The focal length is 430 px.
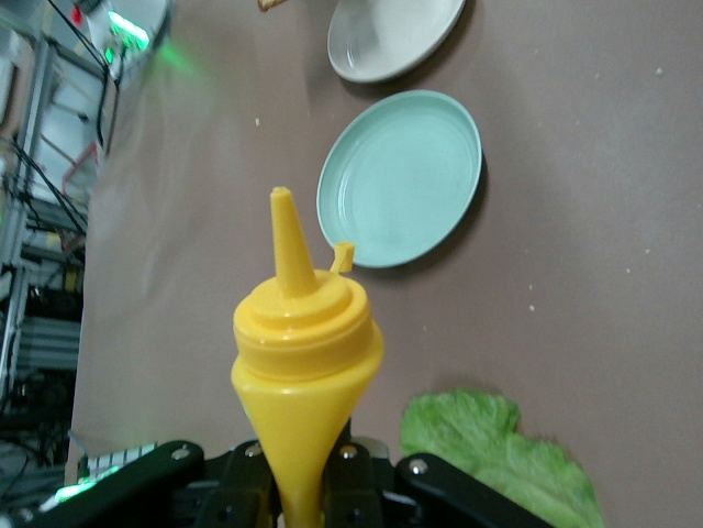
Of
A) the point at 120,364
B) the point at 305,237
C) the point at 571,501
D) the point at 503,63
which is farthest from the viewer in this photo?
the point at 120,364

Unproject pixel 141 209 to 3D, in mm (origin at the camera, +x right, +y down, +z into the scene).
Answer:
(-406, -107, 804)

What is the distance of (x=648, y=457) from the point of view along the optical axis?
294mm

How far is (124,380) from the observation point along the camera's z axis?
68.9cm

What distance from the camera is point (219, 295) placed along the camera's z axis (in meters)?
0.606

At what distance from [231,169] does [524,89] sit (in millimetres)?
440

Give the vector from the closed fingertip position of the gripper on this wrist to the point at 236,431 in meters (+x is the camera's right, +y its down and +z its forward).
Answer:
(-0.134, 0.144, 0.357)

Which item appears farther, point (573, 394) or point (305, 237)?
point (305, 237)

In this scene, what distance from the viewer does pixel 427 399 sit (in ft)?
1.262

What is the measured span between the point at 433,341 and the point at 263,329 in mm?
314

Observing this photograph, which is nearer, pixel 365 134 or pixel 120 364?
pixel 365 134

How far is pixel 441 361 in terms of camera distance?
397 mm

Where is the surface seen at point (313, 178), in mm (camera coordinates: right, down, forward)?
(-54, -114, 558)

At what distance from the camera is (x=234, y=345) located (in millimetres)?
563

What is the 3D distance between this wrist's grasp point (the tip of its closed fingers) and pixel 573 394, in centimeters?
24.9

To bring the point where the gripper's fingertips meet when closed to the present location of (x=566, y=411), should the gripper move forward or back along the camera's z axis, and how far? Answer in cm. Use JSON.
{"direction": "forward", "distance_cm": 16.5}

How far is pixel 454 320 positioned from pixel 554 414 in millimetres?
113

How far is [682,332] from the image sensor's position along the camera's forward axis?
0.301 meters

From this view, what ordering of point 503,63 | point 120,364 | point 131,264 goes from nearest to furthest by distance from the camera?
1. point 503,63
2. point 120,364
3. point 131,264

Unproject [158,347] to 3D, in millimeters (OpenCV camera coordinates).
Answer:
(-305, 126, 659)

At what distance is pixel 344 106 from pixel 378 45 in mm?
84

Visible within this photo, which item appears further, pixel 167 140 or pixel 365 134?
pixel 167 140

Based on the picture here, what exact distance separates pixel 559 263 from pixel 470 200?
94 mm

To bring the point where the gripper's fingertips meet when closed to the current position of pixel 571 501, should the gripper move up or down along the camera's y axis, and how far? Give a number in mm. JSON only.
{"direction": "down", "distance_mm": 113}

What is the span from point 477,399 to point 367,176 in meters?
0.274

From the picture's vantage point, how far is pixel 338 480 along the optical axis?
0.343ft

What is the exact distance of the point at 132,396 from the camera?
665mm
